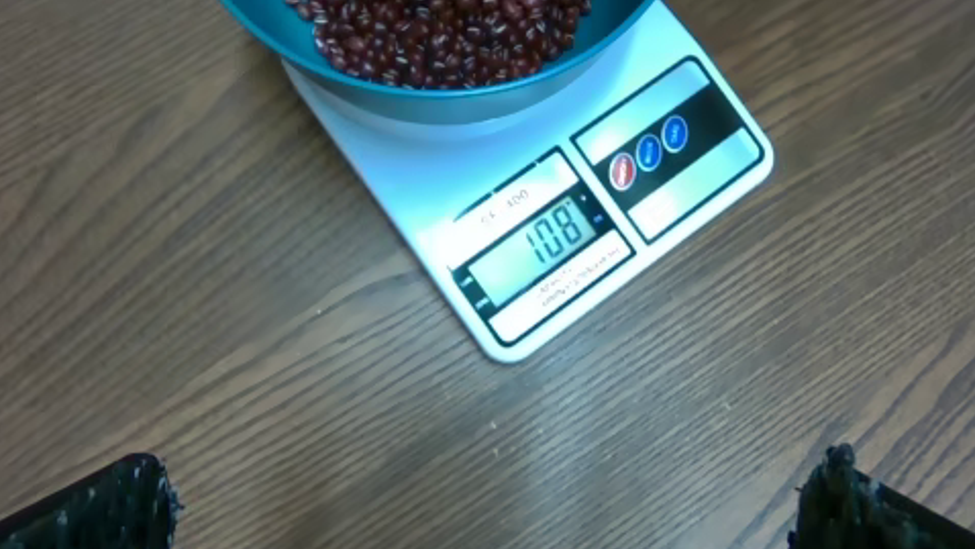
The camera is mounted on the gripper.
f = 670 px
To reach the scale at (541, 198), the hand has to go right.
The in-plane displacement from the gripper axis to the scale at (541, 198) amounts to 1 in right and 1 in down.
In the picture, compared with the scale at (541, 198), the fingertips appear lower.
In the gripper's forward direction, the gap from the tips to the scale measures 7 in.
